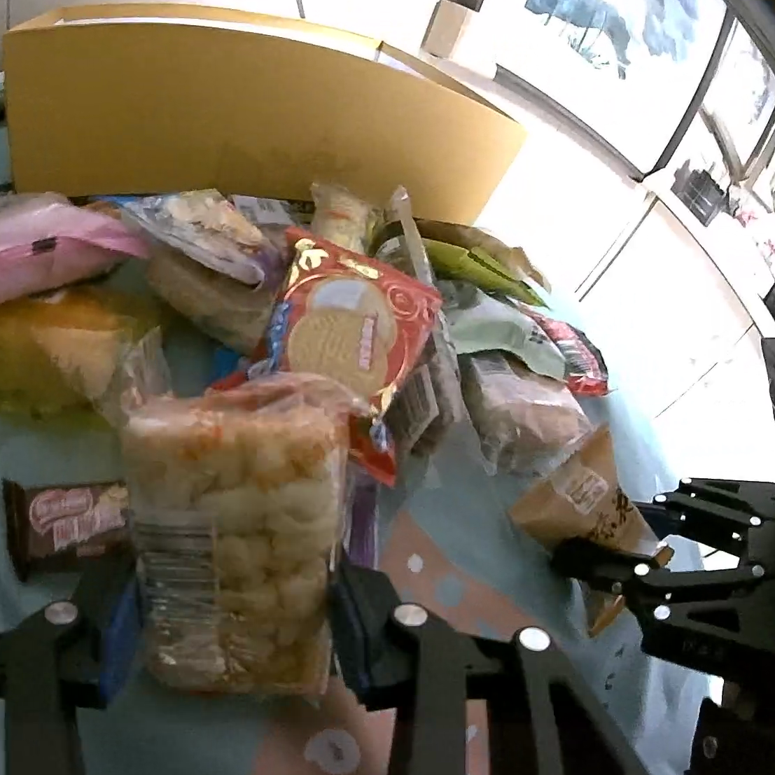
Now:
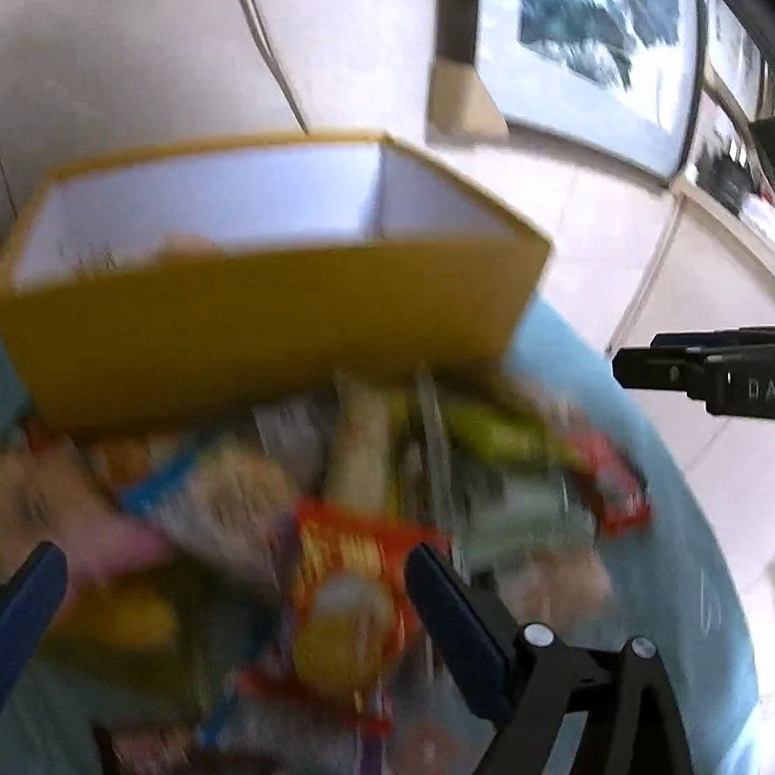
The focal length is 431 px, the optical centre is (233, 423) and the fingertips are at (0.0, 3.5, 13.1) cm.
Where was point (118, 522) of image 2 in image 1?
[90, 212]
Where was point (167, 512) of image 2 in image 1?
[145, 215]
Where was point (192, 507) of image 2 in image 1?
[171, 219]
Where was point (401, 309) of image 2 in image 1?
[387, 140]
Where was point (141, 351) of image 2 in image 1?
[142, 112]
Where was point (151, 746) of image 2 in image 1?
[77, 507]
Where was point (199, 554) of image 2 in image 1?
[178, 257]
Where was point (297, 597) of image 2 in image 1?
[293, 294]
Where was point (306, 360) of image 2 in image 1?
[287, 164]
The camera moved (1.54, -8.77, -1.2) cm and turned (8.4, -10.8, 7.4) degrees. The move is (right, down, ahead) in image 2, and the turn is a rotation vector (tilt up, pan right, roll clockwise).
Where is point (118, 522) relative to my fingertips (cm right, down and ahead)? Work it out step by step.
Match in image 1: (90, 212)
Lens distortion: too large to triangulate
Depth ≈ 16.3 cm
Right of the camera ≈ -4.5 cm
Down from the camera ≈ 3.9 cm
From the fingertips = (right, down, depth) - fingertips = (-4.5, 3.9, 16.3) - (0.0, 3.5, 13.1) = (-4.5, 0.4, 3.2) cm
Is that point where the fingertips would close? no
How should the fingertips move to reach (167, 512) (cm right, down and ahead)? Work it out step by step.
Match in image 1: (145, 215)
Lens distortion: too large to triangulate
Depth ≈ 16.7 cm
Right of the camera = (x - centre x) * depth / focal length = (167 - 233) * 16.7 / 431 = -2.6 cm
Down from the camera = (y - centre y) * depth / focal length = (512 - 423) * 16.7 / 431 = 3.4 cm
From the fingertips = (right, down, depth) - fingertips = (-2.6, 3.4, 16.7) - (0.0, 3.5, 13.1) = (-2.6, -0.1, 3.6) cm
Is that point where the fingertips would close? no
